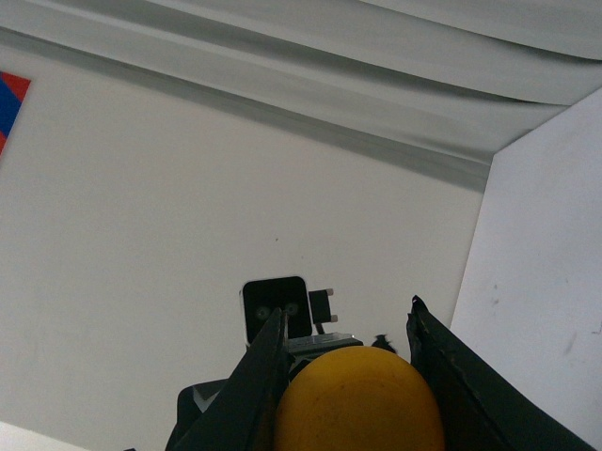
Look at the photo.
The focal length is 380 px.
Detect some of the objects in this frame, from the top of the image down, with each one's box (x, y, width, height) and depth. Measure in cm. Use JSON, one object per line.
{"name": "gray curtain", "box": [0, 0, 602, 172], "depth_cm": 56.6}
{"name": "red and blue flag", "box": [0, 71, 30, 82], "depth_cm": 84.9}
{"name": "black electronic device", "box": [241, 276, 71, 69], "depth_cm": 24.6}

